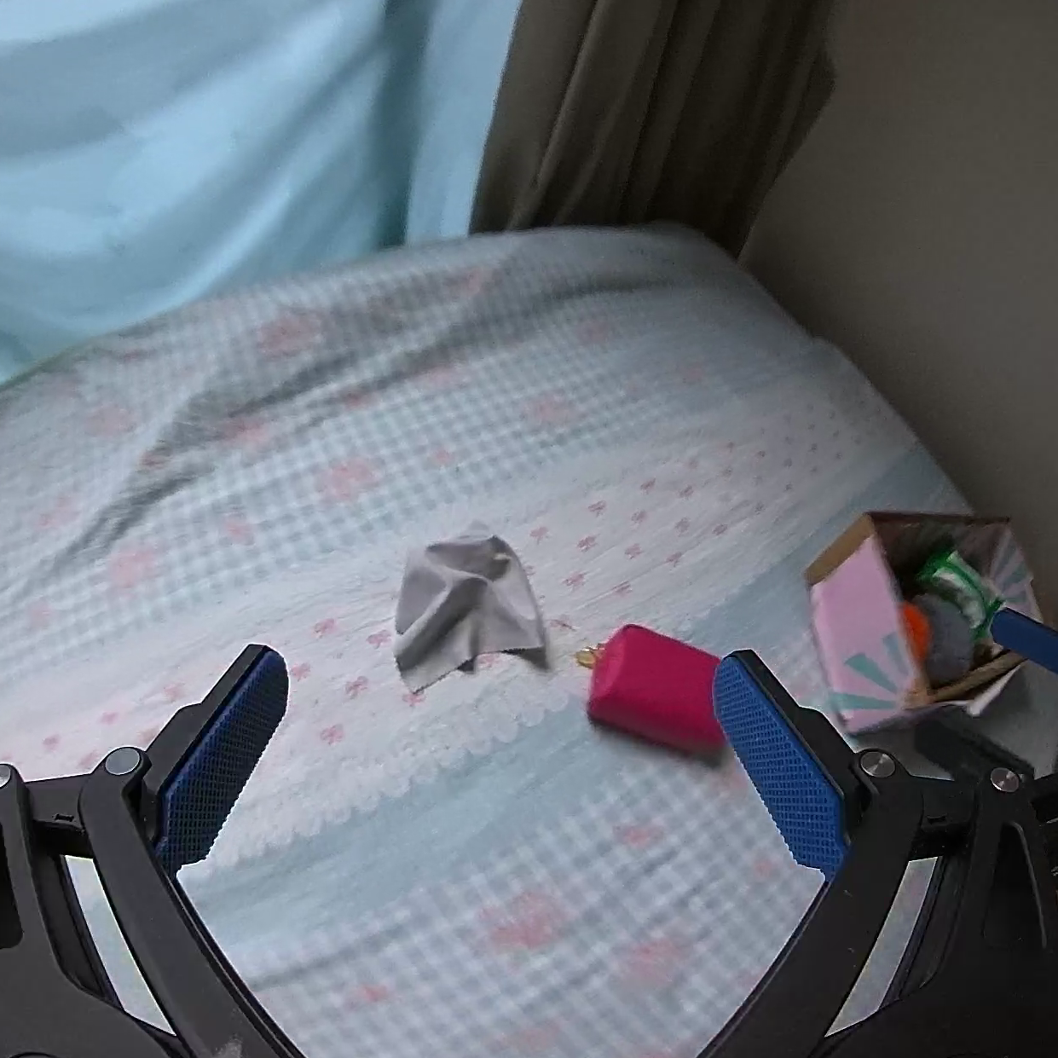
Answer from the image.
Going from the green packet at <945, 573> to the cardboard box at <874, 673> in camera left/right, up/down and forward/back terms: 15.2 cm to the left, 7.5 cm down and 5.6 cm back.
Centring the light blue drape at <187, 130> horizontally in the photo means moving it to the right.
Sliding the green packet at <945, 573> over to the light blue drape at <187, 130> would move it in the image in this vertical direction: up.
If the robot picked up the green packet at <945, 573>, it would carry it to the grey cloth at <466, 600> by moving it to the left in the frame.
